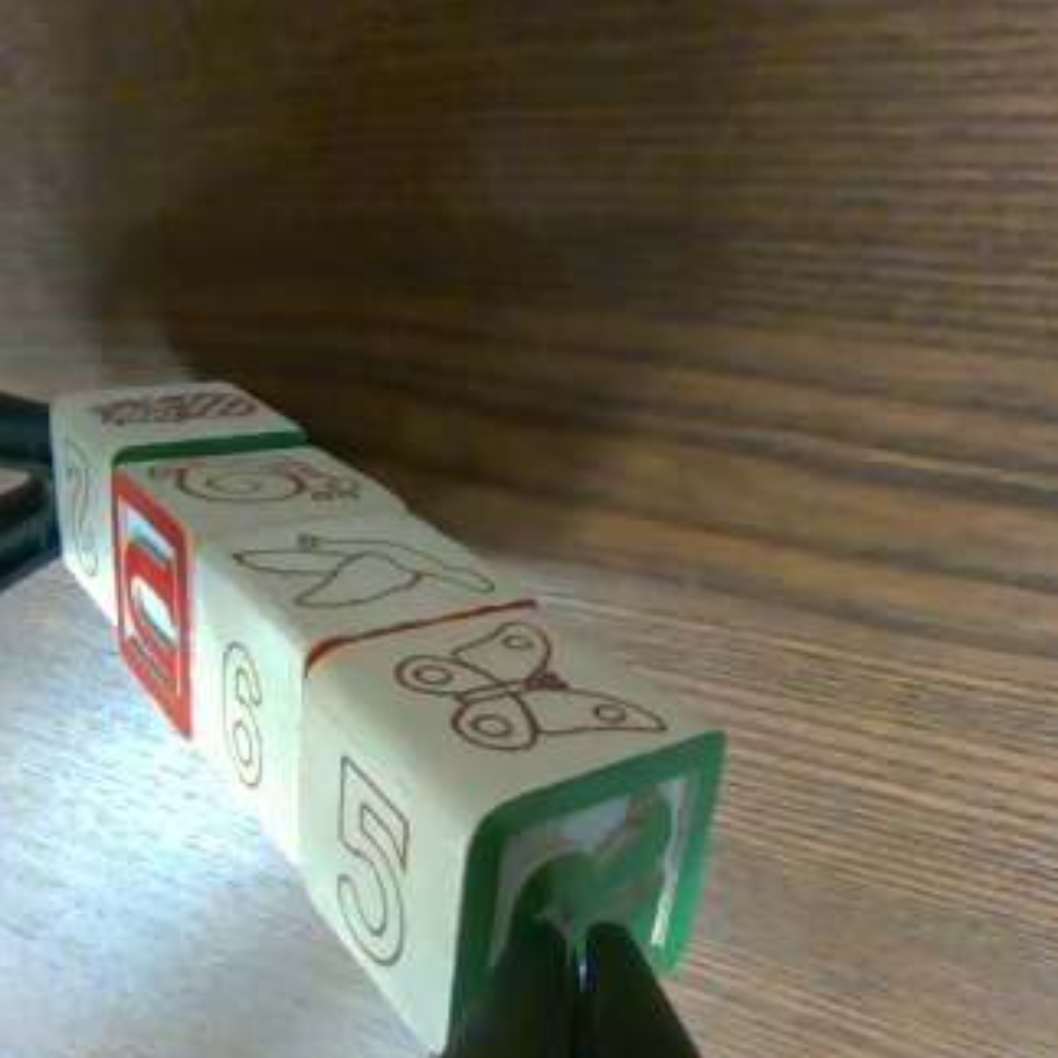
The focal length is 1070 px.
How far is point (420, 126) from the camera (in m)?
0.153
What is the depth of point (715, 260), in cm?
13.8
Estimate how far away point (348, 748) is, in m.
0.100
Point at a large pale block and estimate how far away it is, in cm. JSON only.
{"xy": [512, 771], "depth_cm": 9.2}
